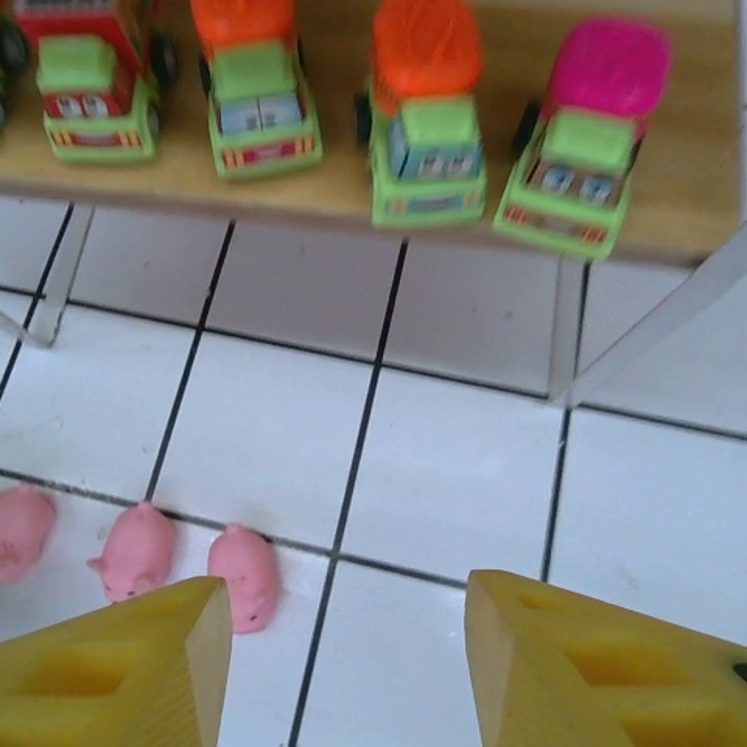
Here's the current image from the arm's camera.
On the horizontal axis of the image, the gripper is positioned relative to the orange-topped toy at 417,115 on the left.
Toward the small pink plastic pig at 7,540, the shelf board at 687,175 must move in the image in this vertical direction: down.
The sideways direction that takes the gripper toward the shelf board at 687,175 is right.
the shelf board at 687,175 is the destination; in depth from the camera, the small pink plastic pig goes closer
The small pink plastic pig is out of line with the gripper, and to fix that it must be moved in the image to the right.
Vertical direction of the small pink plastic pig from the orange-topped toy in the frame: down
